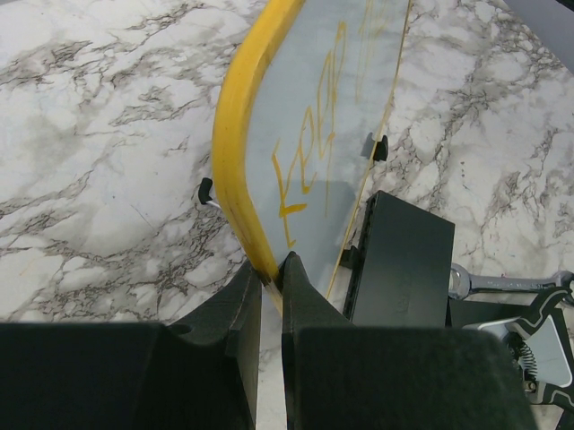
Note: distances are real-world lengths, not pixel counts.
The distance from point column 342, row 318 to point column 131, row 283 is 26 cm.
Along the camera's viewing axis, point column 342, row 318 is 8 cm out.
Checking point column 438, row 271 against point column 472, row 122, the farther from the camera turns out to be point column 472, row 122.
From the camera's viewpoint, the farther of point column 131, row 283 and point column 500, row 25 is point column 500, row 25.
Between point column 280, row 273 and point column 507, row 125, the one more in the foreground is point column 280, row 273.
